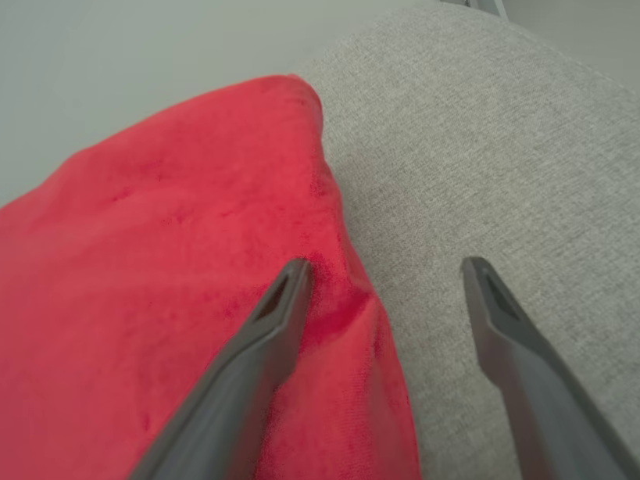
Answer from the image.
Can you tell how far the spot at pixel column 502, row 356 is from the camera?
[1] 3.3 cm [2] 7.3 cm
[2]

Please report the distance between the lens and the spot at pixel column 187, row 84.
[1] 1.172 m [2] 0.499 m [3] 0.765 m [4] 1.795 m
[2]

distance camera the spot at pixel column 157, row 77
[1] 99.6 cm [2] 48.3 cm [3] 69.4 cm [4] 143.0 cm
[2]

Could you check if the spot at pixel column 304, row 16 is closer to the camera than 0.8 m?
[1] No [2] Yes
[2]

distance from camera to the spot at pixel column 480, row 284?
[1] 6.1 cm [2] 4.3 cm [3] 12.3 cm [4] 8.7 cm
[4]

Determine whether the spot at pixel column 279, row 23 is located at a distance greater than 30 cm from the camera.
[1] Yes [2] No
[1]

